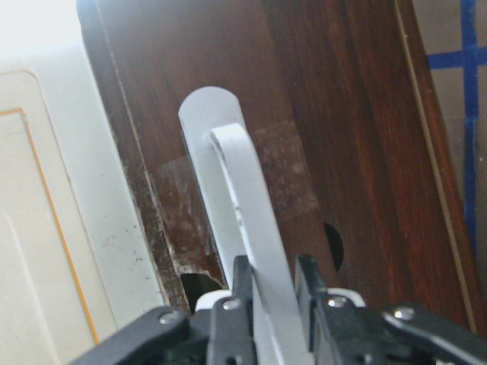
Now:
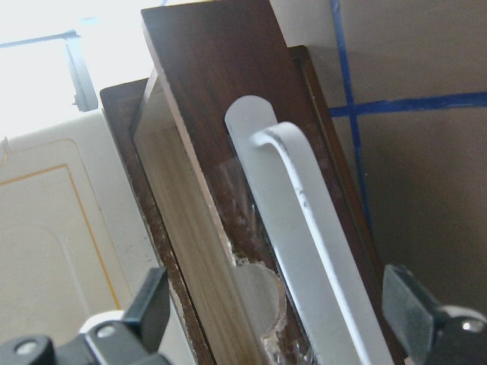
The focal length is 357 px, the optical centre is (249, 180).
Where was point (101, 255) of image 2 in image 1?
[66, 247]
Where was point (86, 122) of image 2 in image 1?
[55, 46]
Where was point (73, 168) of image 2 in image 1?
[32, 115]
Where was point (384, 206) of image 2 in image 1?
out of view
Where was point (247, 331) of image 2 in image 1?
out of view
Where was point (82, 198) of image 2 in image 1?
[43, 161]
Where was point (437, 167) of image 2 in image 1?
out of view
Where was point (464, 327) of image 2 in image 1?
on the gripper
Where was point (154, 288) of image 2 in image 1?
on the gripper
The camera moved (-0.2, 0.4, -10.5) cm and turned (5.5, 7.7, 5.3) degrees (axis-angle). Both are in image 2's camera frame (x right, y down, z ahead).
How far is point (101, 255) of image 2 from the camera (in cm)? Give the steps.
Same point in image 1: (66, 247)
Lens distortion: small
Corrected for the turn = (66, 247) rotated by (-5.5, -7.7, -5.3) degrees = (4, 312)
Shift in x = 4 − 101 = -97 px
Pixels from centre = 4 − 249 = -245 px
Depth = (focal length × move right − pixels from centre × move ahead) ÷ shift = (357 × (-0.2) − (-245) × (-10.5)) ÷ (-97) = (-71.4 − 2572.5) ÷ (-97) = -2643.9 ÷ (-97) = 27.3 cm
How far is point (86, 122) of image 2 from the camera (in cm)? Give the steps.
Same point in image 1: (55, 46)
Lens distortion: small
Corrected for the turn = (55, 46) rotated by (-5.5, -7.7, -5.3) degrees = (-16, 95)
Shift in x = -16 − 86 = -102 px
Pixels from centre = -16 − 249 = -265 px
Depth = (focal length × move right − pixels from centre × move ahead) ÷ shift = (357 × (-0.2) − (-265) × (-10.5)) ÷ (-102) = (-71.4 − 2782.5) ÷ (-102) = -2853.9 ÷ (-102) = 28.0 cm
